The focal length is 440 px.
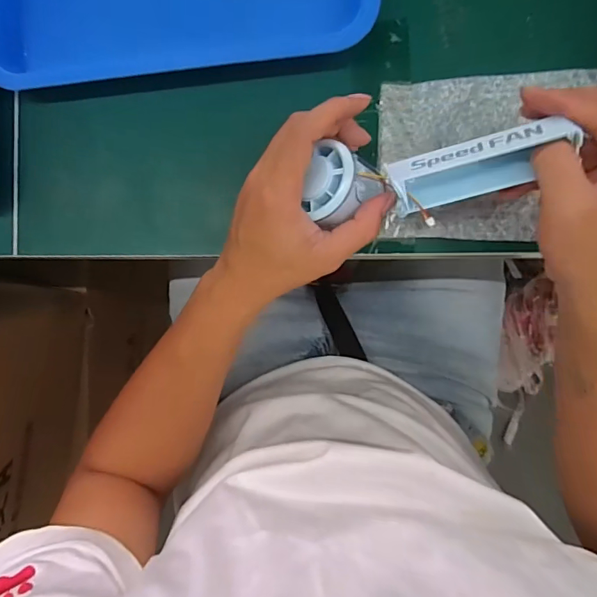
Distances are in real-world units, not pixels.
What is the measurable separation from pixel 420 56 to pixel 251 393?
335 millimetres

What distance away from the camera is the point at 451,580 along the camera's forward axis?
0.854ft

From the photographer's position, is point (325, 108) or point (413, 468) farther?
point (413, 468)

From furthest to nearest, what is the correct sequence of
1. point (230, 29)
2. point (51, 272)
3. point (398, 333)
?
point (51, 272) → point (398, 333) → point (230, 29)

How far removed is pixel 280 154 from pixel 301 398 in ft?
0.72

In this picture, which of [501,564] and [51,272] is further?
[51,272]

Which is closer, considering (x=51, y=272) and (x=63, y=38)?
(x=63, y=38)

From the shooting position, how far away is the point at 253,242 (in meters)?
0.28

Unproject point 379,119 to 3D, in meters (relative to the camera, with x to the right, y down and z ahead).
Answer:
(0.062, -0.146, 0.351)

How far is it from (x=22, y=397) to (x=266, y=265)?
0.40 m

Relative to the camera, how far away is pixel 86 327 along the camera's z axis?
67.8cm

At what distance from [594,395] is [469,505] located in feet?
0.34

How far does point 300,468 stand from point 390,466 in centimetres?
6.0

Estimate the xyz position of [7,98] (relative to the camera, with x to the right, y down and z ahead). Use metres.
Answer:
(-0.265, -0.182, 0.344)

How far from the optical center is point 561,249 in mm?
276

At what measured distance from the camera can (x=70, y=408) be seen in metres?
0.62

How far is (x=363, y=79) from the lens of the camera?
13.69 inches

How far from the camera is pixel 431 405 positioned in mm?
457

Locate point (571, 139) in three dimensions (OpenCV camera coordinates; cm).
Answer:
(14.9, -9.1, 26.2)

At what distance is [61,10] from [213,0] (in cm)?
14.8

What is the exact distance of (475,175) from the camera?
0.29 metres

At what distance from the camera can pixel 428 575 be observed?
260 millimetres

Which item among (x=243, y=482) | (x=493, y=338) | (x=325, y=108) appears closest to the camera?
(x=325, y=108)
